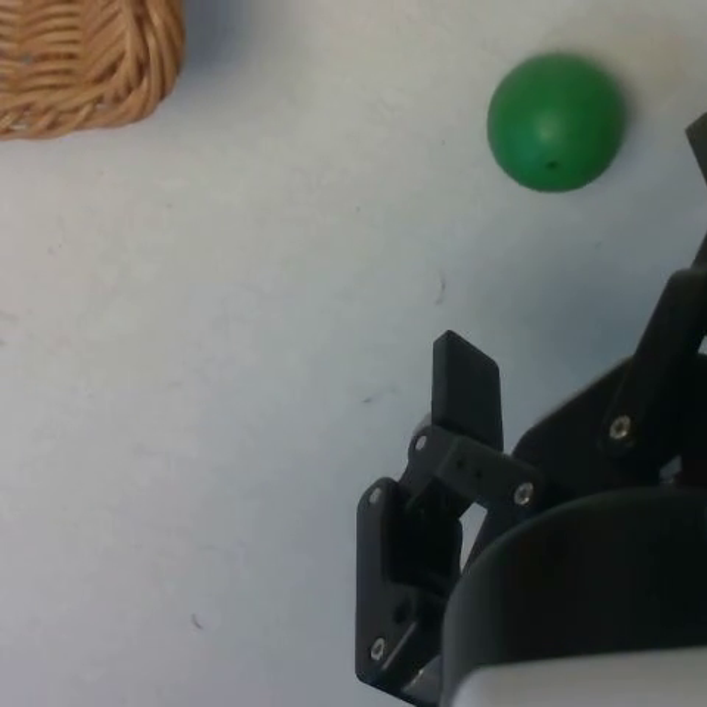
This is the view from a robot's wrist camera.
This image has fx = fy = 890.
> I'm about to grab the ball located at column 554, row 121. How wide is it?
4.5 centimeters
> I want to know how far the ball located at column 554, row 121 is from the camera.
27.6 centimeters
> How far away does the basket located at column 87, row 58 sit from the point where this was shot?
25.2 centimeters
